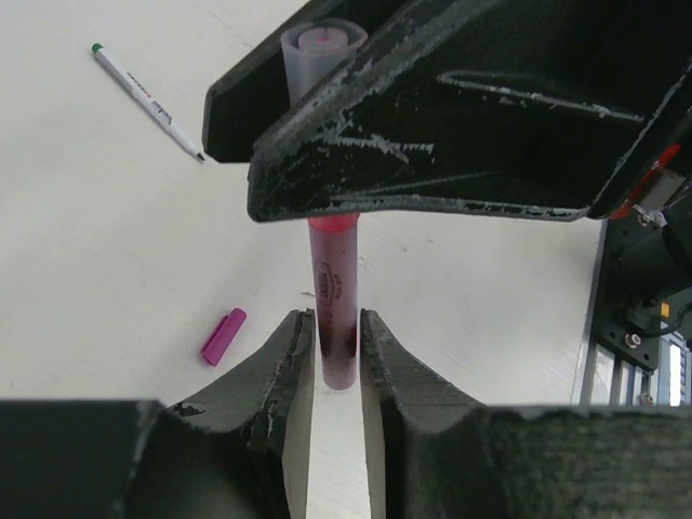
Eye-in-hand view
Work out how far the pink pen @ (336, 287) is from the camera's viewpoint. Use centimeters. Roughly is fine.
12 cm
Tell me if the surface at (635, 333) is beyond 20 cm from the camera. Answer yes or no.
Yes
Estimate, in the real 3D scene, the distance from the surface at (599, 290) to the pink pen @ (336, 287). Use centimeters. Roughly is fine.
43 cm
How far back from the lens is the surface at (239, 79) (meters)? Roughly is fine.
0.08 m
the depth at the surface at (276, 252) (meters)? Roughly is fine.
0.36 m
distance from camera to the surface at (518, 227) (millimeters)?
469 mm
